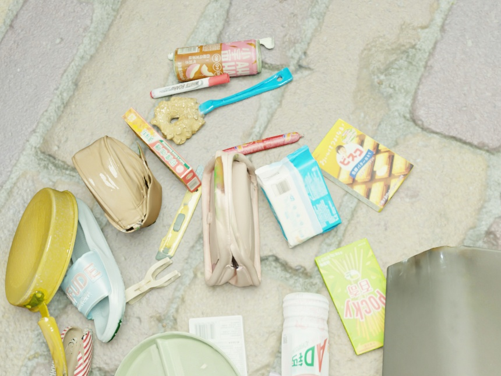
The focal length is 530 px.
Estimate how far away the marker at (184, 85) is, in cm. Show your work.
Edge pixels: (150, 95), (229, 77)
True span parallel to the image plane ~ 14.1 cm
Apparent span = sqrt((229 - 150)**2 + (95 - 77)**2) = 81 px
Distance = focal length * true span / apparent span = 530 * 14.1 / 81 = 92.3 cm
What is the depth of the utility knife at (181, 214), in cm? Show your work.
Edge pixels: (203, 166), (157, 260)
True span parallel to the image plane ~ 17.4 cm
Apparent span = sqrt((203 - 157)**2 + (260 - 166)**2) = 105 px
Distance = focal length * true span / apparent span = 530 * 17.4 / 105 = 87.8 cm
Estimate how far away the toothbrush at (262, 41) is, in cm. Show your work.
Edge pixels: (169, 59), (274, 42)
True span parallel to the image plane ~ 19.0 cm
Apparent span = sqrt((274 - 169)**2 + (59 - 42)**2) = 106 px
Distance = focal length * true span / apparent span = 530 * 19.0 / 106 = 95.0 cm
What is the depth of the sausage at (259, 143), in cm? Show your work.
Edge pixels: (228, 152), (301, 134)
True span parallel to the image plane ~ 12.5 cm
Apparent span = sqrt((301 - 228)**2 + (152 - 134)**2) = 75 px
Distance = focal length * true span / apparent span = 530 * 12.5 / 75 = 88.3 cm
